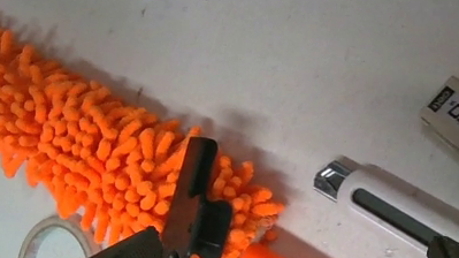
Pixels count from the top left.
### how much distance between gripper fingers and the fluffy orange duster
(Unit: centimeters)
20.0 cm

